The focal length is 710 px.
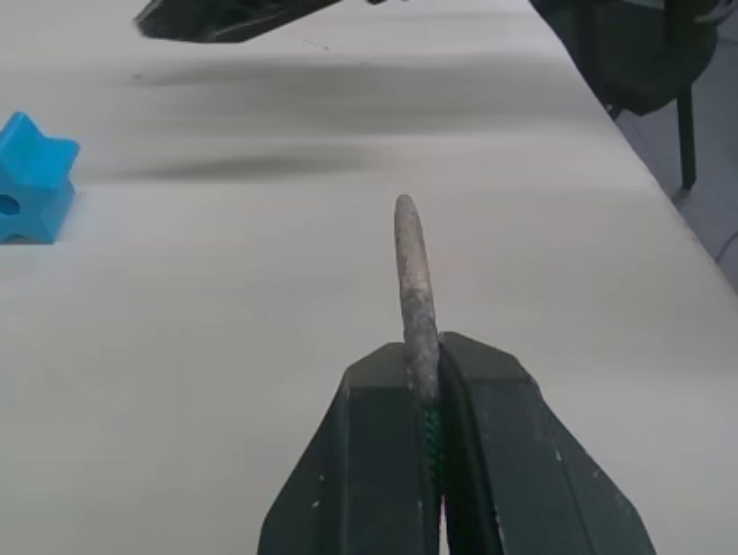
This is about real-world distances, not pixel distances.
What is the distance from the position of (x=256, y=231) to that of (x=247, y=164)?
1.66 inches

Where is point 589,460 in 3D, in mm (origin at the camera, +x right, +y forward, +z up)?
(22, 70, -18)

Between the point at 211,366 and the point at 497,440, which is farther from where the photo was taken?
the point at 211,366

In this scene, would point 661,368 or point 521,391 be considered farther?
point 661,368

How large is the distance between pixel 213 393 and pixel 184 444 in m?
0.016

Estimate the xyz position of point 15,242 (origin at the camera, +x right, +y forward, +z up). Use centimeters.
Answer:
(-11.1, 22.2, 1.1)

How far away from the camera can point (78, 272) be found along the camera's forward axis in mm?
211

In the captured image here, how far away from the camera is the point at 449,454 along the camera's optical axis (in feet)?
0.258

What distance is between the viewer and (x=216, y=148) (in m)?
0.269

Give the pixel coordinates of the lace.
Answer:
[413, 272]

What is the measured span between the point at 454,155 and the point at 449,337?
0.625 ft

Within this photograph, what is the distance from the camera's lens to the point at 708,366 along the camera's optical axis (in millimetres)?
191

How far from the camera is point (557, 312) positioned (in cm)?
20.6

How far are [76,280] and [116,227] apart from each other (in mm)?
27

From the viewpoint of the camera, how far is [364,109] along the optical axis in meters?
0.300

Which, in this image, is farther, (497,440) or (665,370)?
(665,370)

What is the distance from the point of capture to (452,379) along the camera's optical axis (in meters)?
0.082

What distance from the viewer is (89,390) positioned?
0.176m
